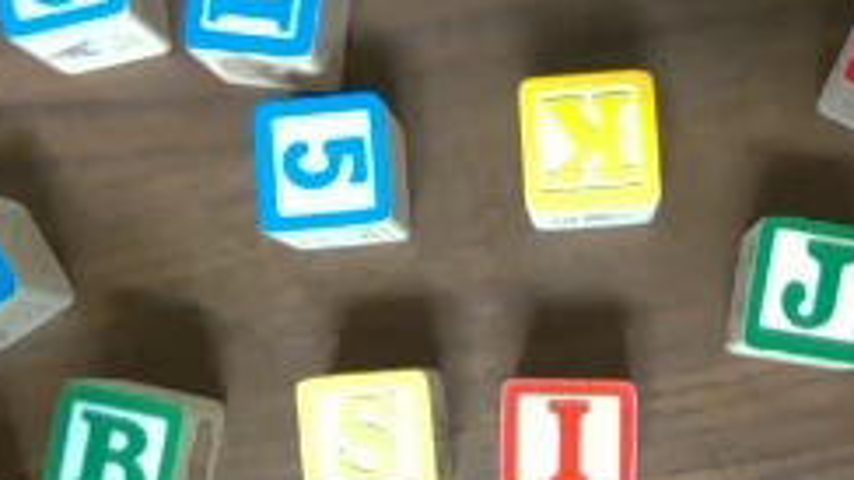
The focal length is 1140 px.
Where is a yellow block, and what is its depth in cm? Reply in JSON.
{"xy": [369, 411], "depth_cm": 25.7}
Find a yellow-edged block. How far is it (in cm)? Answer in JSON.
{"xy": [586, 113], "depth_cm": 25.3}
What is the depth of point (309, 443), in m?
0.26
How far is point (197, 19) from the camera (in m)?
0.26
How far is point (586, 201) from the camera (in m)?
0.25
